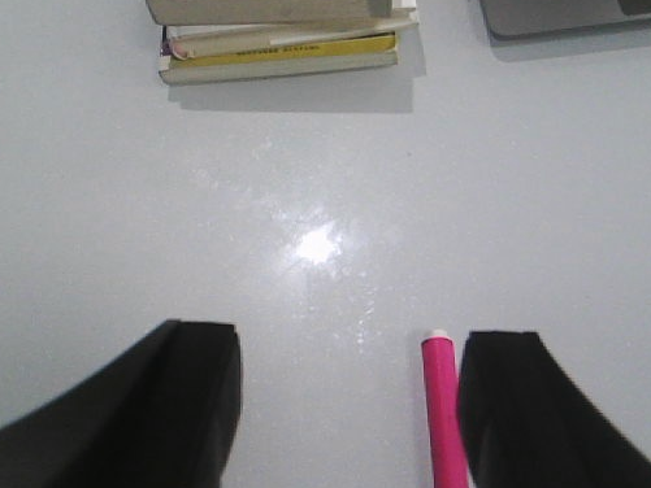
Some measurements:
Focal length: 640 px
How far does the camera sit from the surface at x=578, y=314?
Its depth is about 32.1 cm.

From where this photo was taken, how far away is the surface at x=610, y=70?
Approximately 39.0 cm.

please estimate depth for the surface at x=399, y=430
That's 30.6 cm.

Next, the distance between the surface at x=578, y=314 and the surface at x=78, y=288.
It comes to 26.7 cm.

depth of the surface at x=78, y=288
Somewhere near 36.0 cm.

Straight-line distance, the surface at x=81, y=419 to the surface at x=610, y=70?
Estimated: 39.3 cm.

